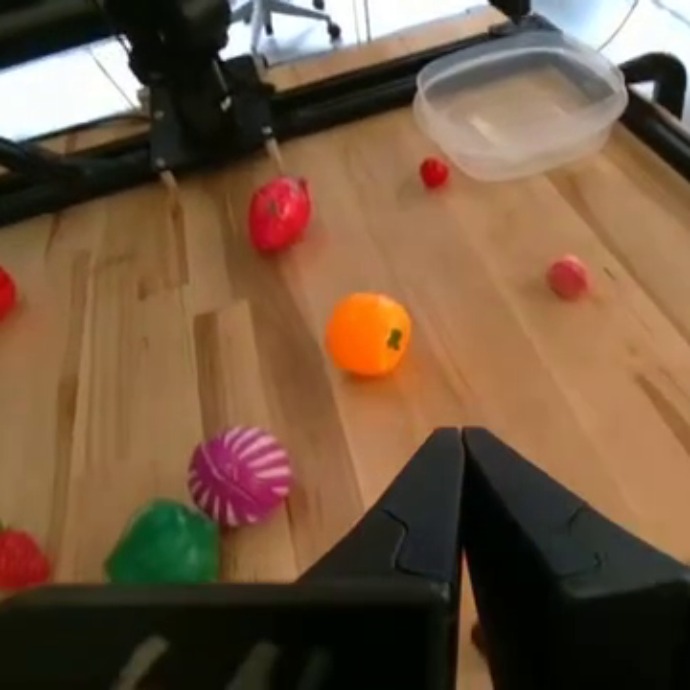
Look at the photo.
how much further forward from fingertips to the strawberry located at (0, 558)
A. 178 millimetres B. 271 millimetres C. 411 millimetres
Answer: A. 178 millimetres
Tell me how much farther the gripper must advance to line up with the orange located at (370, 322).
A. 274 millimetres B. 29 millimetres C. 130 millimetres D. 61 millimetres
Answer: A. 274 millimetres
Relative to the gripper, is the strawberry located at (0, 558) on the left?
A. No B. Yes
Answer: B. Yes
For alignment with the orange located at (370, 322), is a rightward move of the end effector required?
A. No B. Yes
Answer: A. No
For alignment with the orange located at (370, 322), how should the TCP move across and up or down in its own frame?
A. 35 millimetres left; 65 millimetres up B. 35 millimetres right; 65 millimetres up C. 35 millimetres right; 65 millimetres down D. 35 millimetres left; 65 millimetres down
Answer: D. 35 millimetres left; 65 millimetres down
